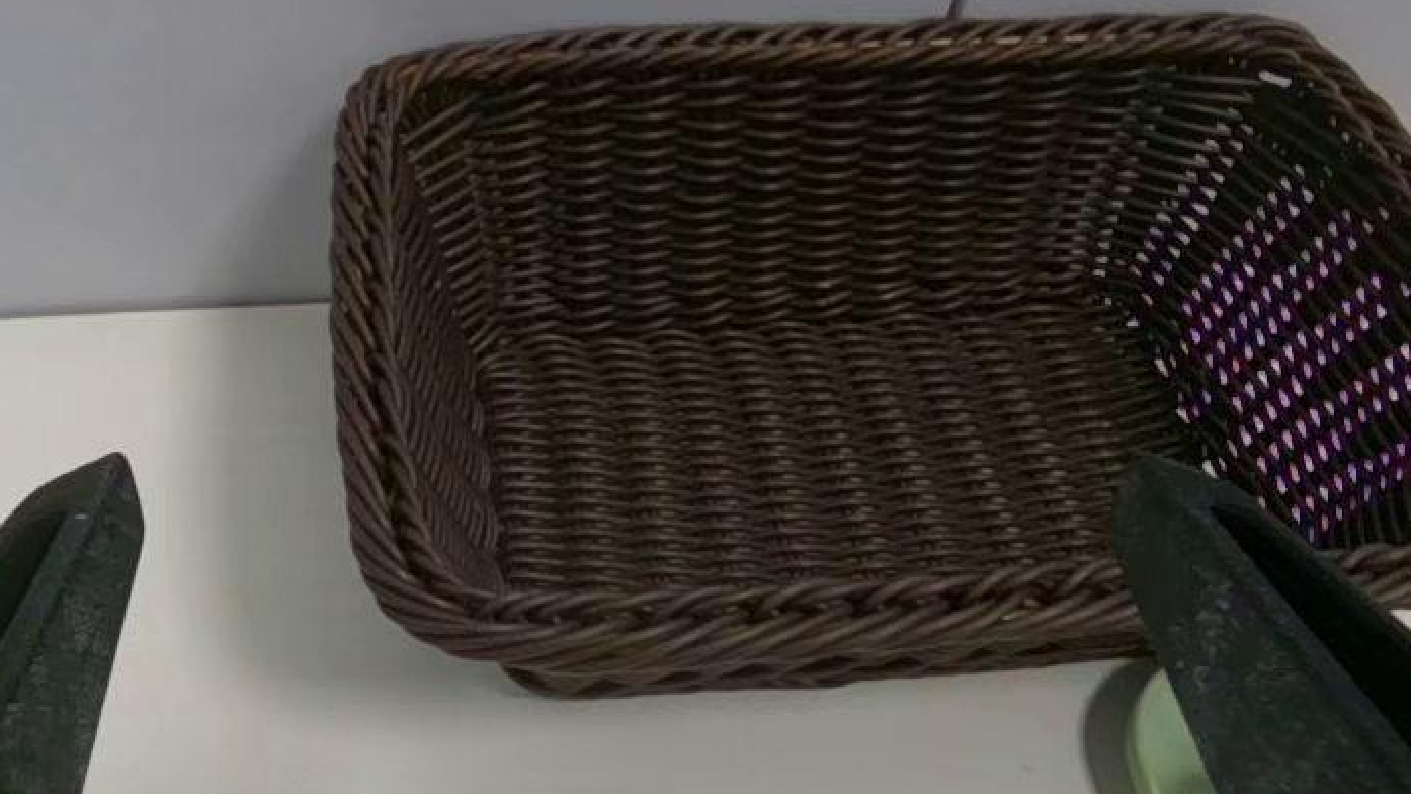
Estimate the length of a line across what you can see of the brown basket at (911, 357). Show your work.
Physical size ≈ 19.1 cm
Edges: (952, 18), (985, 669)
Size in pixels = √((985 − 952)² + (669 − 18)²) = 652 px
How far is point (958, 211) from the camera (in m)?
0.421
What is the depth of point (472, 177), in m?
0.395
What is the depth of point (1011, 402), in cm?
42.6
